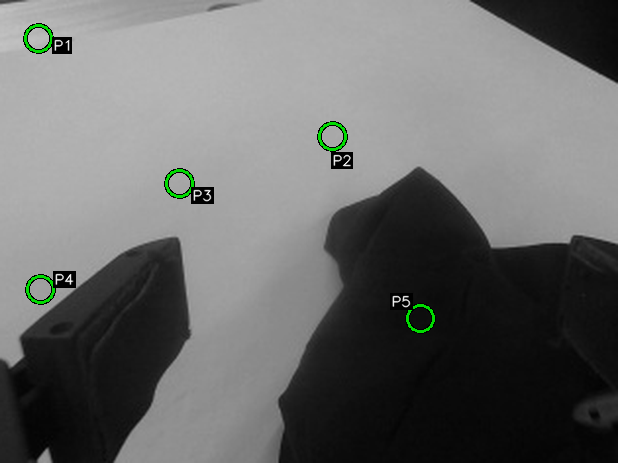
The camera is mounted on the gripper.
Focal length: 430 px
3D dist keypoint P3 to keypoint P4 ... 3.3 inches
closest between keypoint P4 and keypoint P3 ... keypoint P4
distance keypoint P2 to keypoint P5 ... 5.8 inches
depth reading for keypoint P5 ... 7.3 inches
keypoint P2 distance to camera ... 11.3 inches
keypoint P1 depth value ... 12.9 inches
